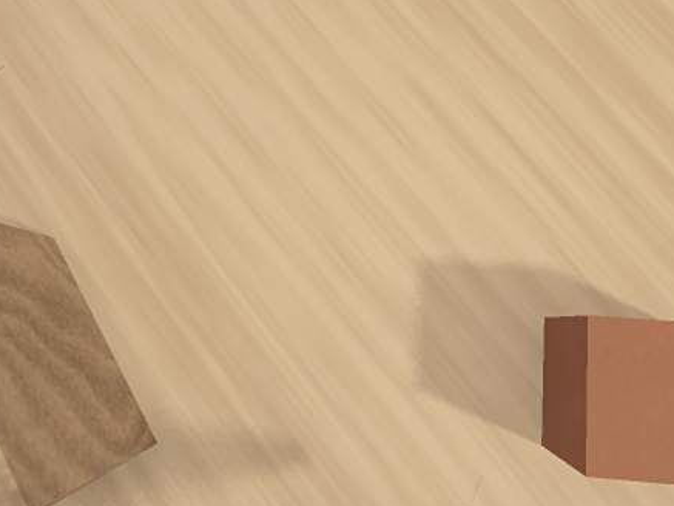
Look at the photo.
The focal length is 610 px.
the cube at (633,398) camera range: 10.2 cm
point (202,400) distance from lens: 13.2 cm
sensor-to-point (310,320) distance: 13.2 cm
point (107,418) observed depth: 11.5 cm
depth of point (205,258): 13.5 cm
